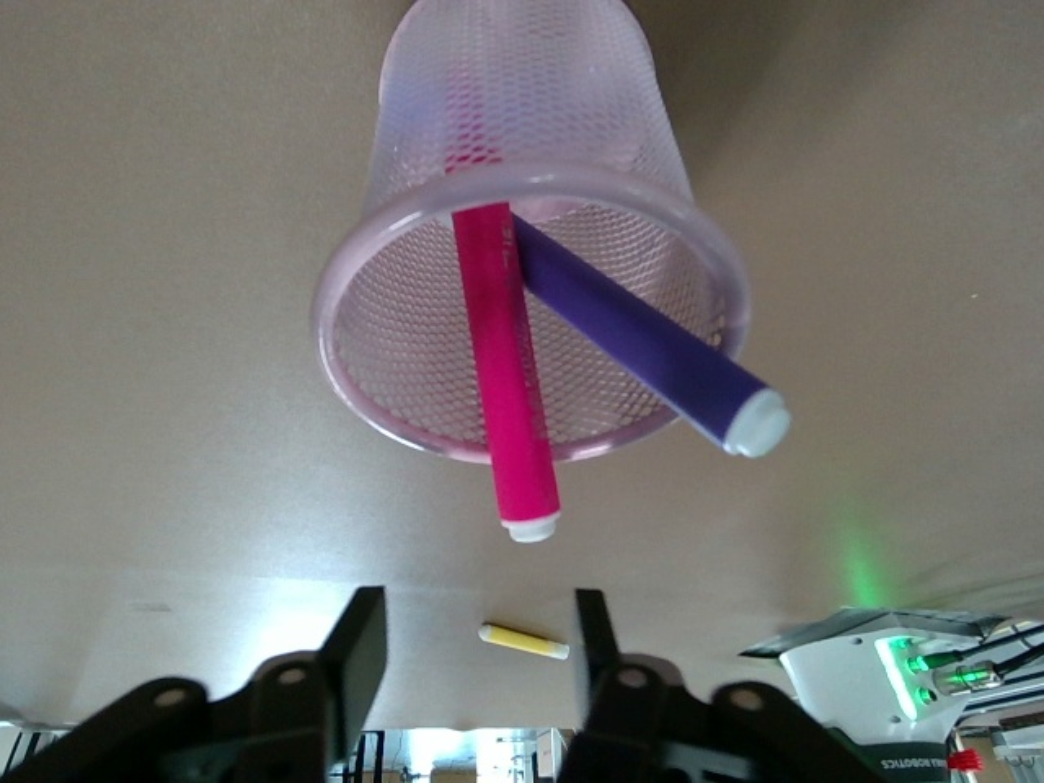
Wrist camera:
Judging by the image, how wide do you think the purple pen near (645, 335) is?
I'd estimate 0.011 metres.
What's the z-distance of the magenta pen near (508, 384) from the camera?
Around 0.123 metres.
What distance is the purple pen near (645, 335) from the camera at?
Approximately 0.103 metres.
